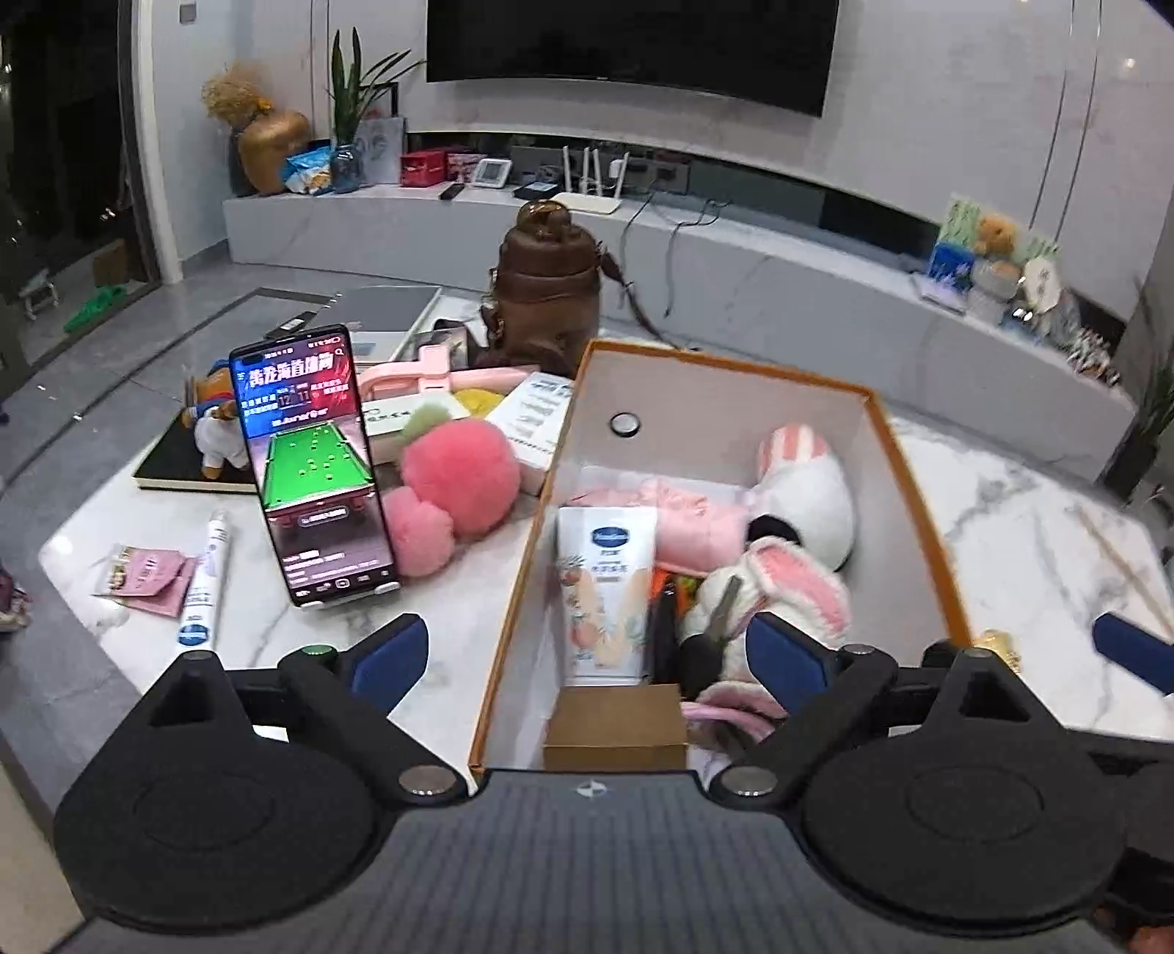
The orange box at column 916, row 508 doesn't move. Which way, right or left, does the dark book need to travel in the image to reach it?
right
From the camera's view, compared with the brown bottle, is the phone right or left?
left
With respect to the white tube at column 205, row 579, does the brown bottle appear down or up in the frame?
up
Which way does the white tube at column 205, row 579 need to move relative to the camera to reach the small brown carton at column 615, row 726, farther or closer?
closer
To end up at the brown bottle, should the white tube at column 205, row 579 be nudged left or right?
right
